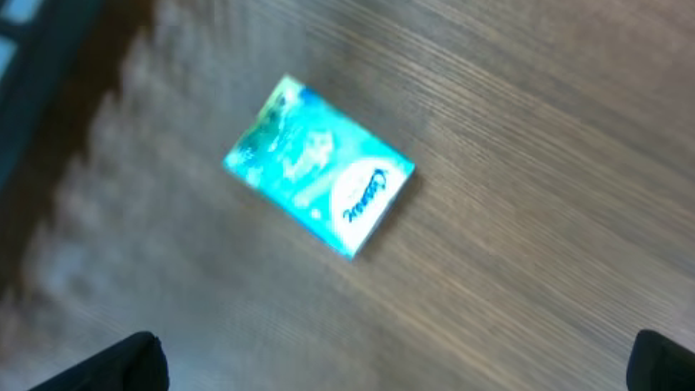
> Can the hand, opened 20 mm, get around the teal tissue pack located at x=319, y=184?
No.
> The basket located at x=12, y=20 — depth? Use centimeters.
18.7 cm.
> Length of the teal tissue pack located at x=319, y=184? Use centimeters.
7.2 cm.
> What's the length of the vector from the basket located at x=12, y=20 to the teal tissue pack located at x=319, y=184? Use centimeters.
14.1 cm.
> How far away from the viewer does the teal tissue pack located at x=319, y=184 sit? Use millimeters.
209 mm.
